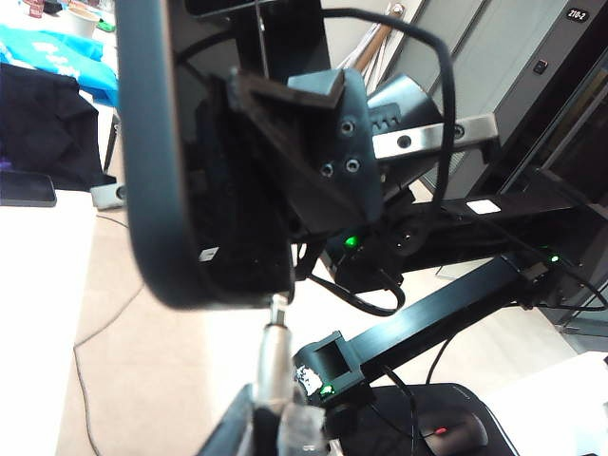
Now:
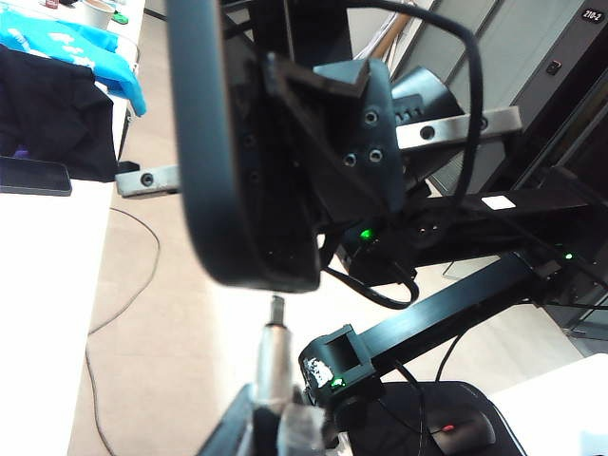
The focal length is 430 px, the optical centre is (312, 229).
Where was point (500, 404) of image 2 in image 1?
[492, 404]
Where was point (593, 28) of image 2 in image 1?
[578, 27]
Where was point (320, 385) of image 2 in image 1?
[309, 393]
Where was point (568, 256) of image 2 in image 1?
[554, 258]
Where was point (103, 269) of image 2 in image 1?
[93, 278]
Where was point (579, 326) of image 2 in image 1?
[571, 322]
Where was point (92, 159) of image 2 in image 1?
[77, 168]
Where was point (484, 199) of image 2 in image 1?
[469, 204]
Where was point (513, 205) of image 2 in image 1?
[498, 209]
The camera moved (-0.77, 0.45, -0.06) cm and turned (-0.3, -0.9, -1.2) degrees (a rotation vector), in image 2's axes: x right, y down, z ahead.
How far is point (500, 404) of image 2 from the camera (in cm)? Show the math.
In image 1: (492, 404)
Lens distortion: small
Corrected for the turn = (492, 404) rotated by (0.3, 0.9, 1.2) degrees = (496, 406)
Parallax in x = 496 - 500 = -4 px, too small to triangulate
Estimated depth ≈ 68.0 cm
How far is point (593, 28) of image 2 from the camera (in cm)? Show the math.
In image 1: (578, 27)
Lens distortion: small
Corrected for the turn = (578, 27) rotated by (0.3, 0.9, 1.2) degrees = (592, 28)
Parallax in x = 592 - 593 = -1 px, too small to triangulate
Estimated depth ≈ 259.6 cm
